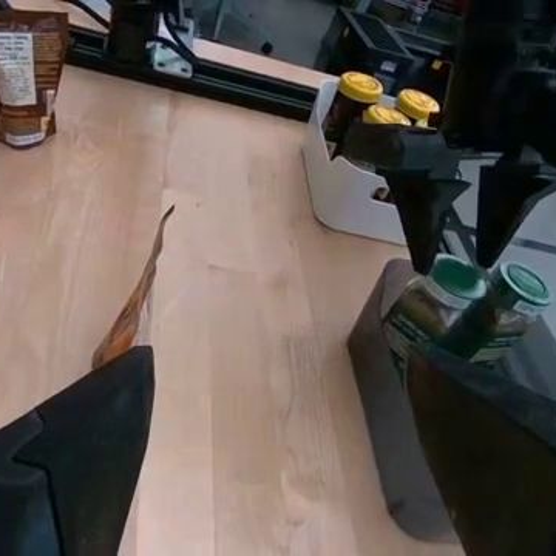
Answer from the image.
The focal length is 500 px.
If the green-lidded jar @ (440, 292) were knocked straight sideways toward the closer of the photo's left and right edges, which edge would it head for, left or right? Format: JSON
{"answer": "right"}
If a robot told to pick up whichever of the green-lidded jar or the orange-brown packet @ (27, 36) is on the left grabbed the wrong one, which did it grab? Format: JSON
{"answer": "the green-lidded jar"}
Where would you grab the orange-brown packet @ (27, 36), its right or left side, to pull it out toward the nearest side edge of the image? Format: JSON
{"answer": "left"}
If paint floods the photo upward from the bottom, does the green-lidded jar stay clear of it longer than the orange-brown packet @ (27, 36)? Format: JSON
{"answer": "no"}
